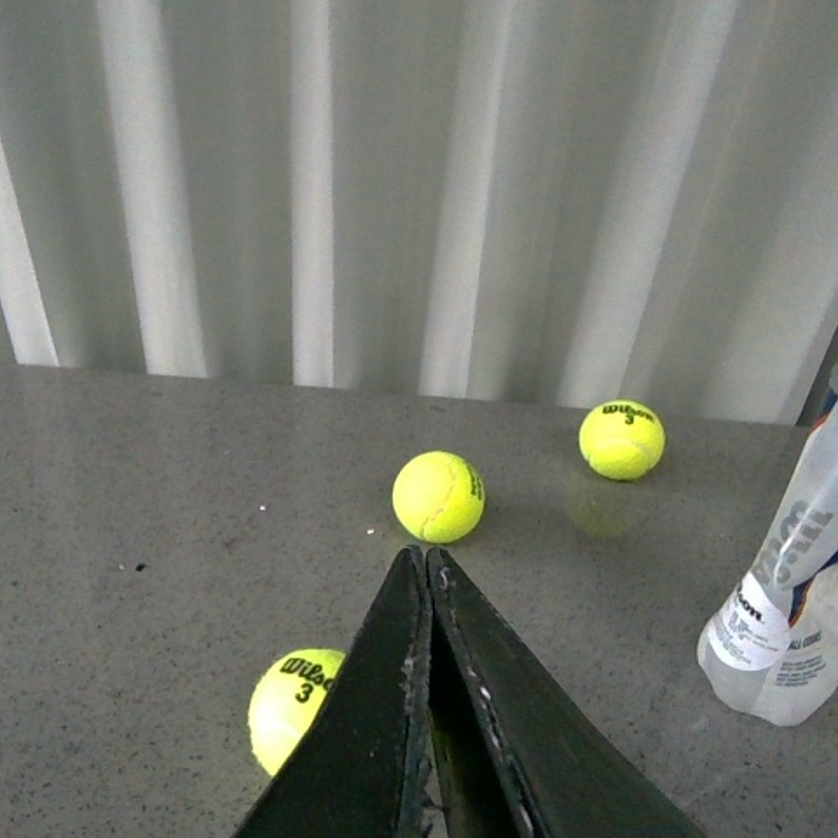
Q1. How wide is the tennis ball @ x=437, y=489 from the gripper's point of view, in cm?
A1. 6.6 cm

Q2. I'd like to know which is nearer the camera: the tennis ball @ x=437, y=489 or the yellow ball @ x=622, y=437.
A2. The tennis ball

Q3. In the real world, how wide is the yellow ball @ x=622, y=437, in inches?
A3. 2.6 in

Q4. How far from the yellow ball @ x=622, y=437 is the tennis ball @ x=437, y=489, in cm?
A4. 18.9 cm

